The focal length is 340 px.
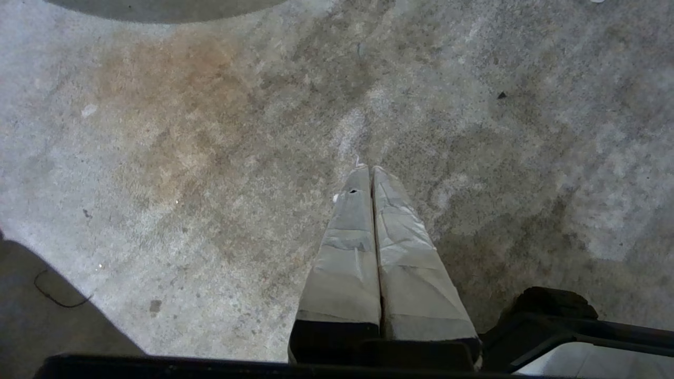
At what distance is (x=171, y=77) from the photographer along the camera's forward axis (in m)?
0.563

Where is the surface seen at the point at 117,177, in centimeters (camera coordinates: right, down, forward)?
(-36.5, -3.1, 56.5)

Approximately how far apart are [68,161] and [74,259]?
0.538ft

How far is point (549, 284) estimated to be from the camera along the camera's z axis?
0.574m

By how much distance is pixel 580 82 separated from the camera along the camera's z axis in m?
0.565

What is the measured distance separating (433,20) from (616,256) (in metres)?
0.503

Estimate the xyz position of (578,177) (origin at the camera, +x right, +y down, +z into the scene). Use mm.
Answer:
(408, -32, 569)

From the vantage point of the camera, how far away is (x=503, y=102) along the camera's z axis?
0.566 meters

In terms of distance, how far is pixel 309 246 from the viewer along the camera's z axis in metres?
0.569

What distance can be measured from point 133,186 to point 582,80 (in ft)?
2.528

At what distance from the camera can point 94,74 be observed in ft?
1.845

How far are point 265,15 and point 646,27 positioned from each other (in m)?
0.636

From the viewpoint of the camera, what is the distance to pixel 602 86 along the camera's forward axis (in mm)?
566

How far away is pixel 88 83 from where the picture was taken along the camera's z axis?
56.3 centimetres

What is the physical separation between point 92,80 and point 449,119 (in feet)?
1.959

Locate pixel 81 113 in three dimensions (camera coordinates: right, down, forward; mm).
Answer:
(-425, -137, 563)

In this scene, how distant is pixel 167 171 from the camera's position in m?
0.565

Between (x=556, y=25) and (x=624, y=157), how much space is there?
0.820 ft
